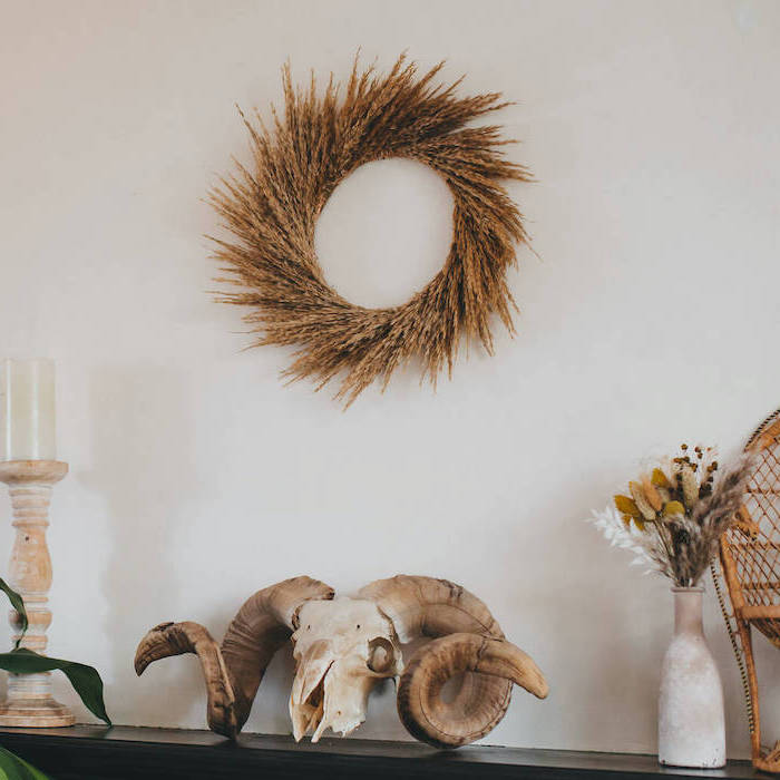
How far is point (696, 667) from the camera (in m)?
1.636
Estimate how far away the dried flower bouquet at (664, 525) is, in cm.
167.0
